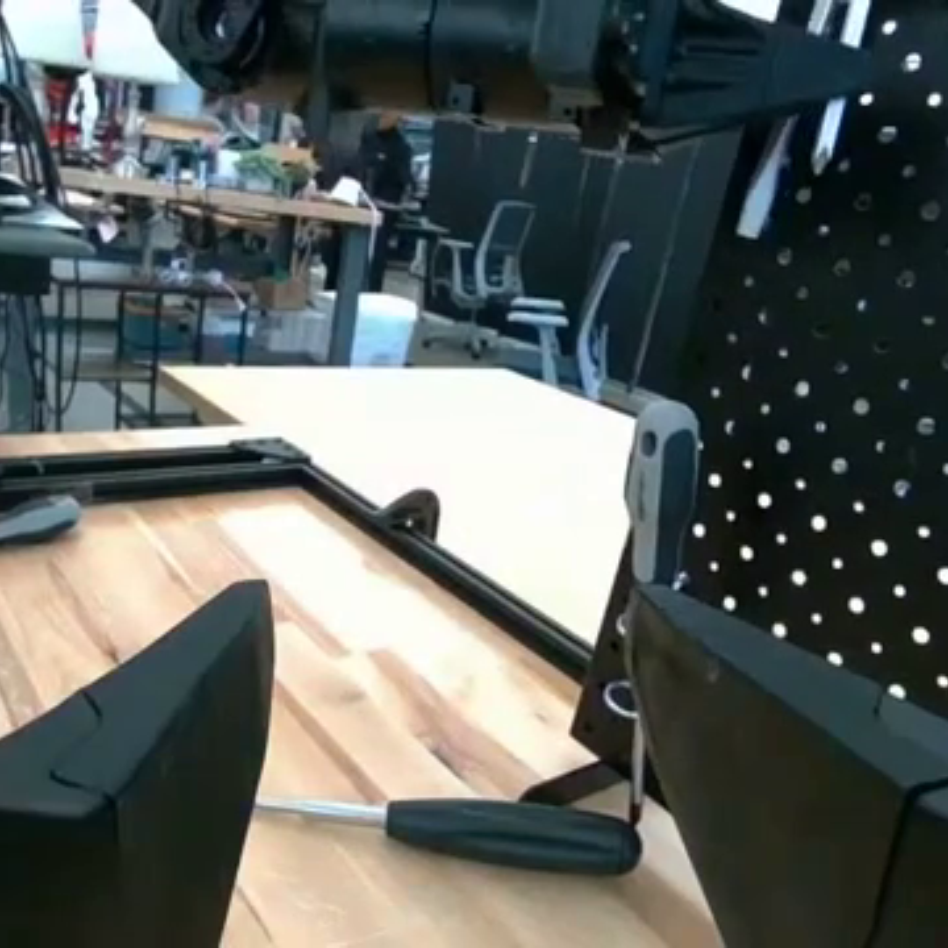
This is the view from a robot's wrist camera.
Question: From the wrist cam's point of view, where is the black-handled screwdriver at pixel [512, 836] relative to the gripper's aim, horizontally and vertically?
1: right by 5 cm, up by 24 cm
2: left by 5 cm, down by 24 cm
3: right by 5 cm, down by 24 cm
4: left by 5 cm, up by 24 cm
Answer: 3: right by 5 cm, down by 24 cm

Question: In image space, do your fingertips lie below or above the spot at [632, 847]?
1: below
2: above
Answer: 2: above

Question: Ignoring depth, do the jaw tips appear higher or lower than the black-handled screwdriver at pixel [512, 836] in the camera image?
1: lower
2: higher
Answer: 2: higher

